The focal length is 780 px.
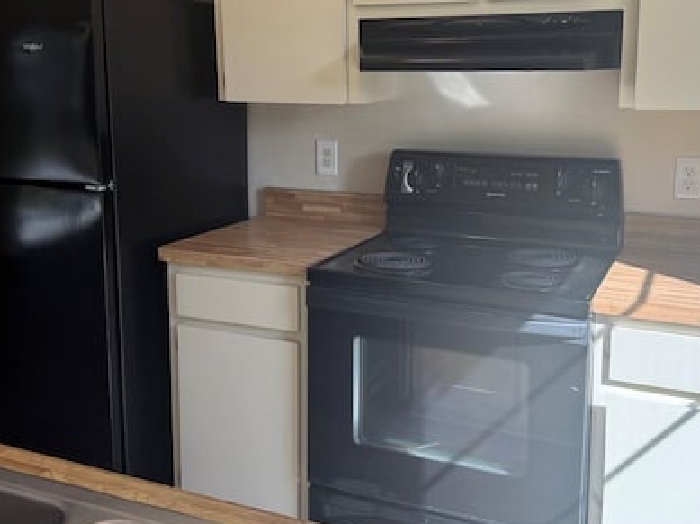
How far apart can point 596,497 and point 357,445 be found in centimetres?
59

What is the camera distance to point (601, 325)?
1.72 m

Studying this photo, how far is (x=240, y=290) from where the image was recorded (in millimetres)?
2154

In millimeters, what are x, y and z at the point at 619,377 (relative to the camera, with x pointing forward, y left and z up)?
(1719, -595, -253)

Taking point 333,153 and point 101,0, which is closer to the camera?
point 101,0

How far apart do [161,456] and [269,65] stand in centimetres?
119

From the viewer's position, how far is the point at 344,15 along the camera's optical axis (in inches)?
84.7

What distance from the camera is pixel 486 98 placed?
2327 mm

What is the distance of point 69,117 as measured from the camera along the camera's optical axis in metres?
2.08

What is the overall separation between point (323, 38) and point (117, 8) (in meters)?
0.55

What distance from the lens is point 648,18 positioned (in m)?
1.80

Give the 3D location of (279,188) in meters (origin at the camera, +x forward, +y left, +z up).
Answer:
(2.70, 0.24, 0.25)

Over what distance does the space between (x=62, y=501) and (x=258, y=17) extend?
5.32ft

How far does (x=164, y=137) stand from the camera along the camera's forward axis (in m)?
2.28

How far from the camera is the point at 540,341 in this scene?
1741mm

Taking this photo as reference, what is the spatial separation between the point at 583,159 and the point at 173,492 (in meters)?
1.55

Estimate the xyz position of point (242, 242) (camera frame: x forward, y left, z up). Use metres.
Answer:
(2.31, 0.31, 0.06)

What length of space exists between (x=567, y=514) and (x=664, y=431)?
0.96ft

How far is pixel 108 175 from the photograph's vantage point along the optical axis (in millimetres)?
2094

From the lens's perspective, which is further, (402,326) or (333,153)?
(333,153)

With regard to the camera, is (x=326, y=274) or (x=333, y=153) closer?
(x=326, y=274)
